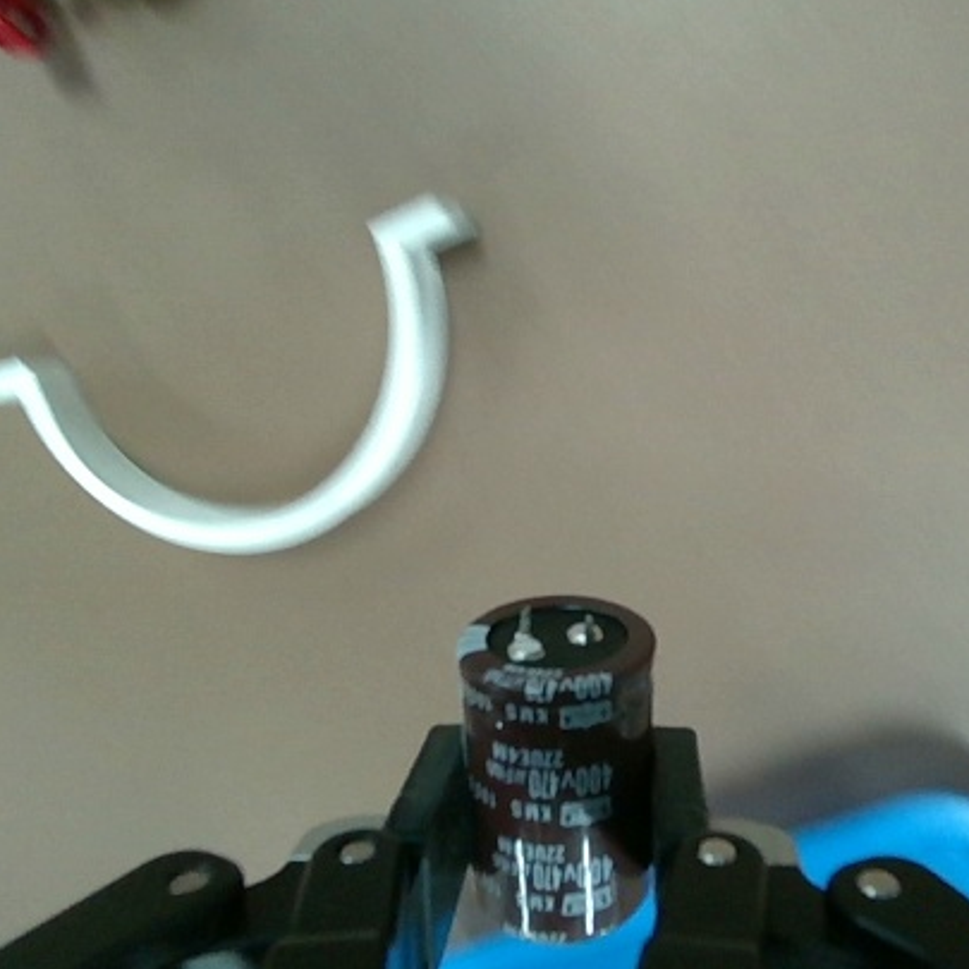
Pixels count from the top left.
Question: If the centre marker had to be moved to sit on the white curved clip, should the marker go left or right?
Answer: Left.

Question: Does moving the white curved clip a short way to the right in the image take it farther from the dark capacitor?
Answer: No.

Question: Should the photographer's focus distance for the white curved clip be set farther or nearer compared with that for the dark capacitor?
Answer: Farther.

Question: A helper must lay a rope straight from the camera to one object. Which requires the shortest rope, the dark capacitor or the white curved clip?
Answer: The dark capacitor.

